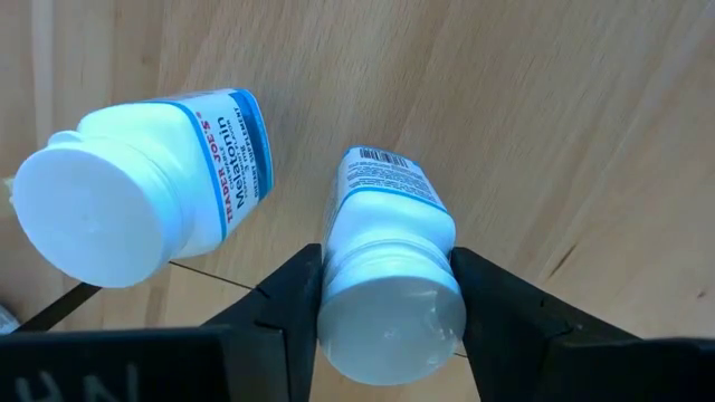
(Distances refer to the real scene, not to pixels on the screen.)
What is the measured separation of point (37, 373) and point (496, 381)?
3.09 inches

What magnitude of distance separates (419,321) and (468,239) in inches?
3.73

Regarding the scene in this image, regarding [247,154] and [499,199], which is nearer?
[247,154]

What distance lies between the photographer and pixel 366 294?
85 mm

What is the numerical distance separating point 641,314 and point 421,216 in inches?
8.61

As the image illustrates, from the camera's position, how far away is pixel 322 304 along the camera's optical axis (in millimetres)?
85

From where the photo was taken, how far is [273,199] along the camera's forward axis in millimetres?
176

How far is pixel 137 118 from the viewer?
101mm

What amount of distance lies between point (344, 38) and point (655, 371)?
0.467 ft

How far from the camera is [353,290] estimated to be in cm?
8.5

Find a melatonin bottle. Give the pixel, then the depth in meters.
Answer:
(391, 268), 0.085 meters

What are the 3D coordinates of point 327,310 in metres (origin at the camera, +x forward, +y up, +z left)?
(0.087, -0.026, 0.008)

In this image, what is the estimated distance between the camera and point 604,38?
137 mm

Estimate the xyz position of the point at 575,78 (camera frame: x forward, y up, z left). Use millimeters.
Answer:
(143, 51, -86)

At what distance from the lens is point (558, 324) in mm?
62

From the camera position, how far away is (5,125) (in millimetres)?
225

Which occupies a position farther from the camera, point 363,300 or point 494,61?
point 494,61

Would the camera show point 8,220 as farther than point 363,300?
Yes
